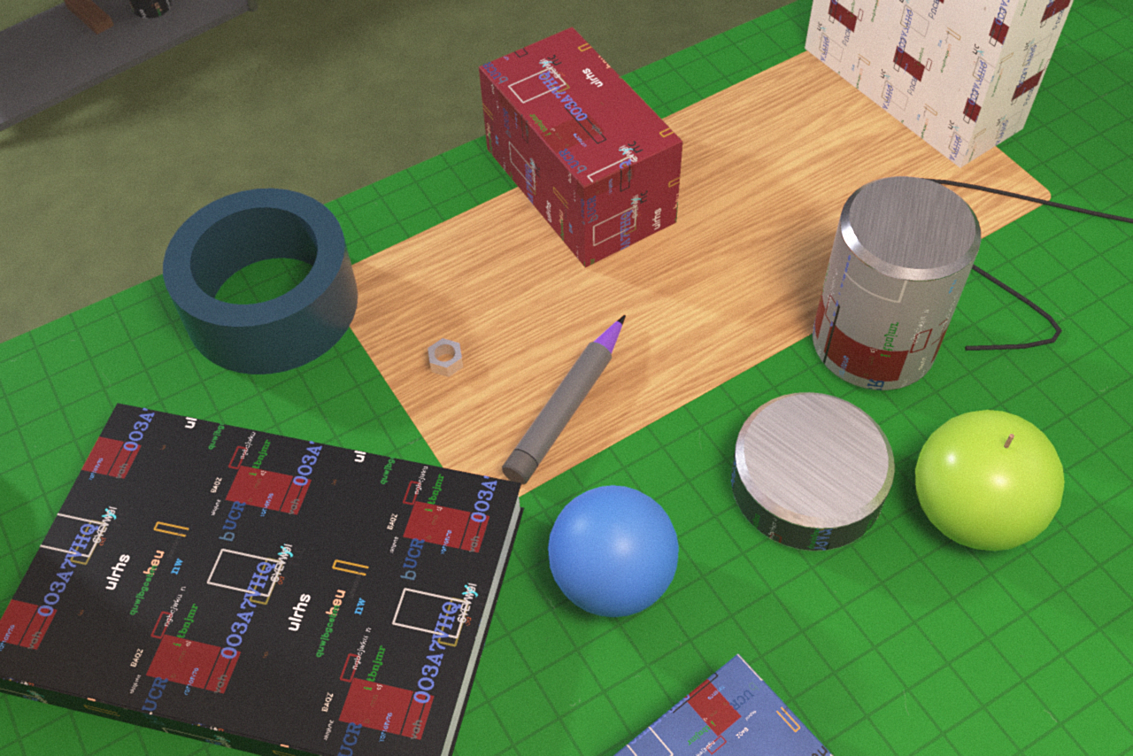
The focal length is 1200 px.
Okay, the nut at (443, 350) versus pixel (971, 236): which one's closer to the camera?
pixel (971, 236)
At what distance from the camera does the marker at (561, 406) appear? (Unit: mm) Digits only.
685
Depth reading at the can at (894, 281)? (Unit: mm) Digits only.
622
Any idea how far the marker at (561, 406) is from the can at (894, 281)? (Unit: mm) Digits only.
196
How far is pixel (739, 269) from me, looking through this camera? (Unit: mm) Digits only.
761
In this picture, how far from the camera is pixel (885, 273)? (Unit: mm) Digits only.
621
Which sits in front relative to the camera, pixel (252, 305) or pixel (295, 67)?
pixel (252, 305)
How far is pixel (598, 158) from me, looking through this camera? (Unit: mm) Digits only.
716
